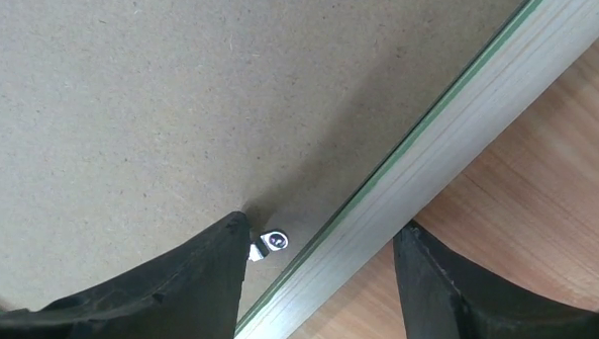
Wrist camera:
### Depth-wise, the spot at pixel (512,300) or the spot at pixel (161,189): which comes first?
spot at pixel (512,300)

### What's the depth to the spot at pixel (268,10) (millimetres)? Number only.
121

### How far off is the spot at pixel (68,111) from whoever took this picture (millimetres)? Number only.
157

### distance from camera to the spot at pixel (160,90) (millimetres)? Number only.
143

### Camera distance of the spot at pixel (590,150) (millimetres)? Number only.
117

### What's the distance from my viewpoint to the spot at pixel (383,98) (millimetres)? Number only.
124

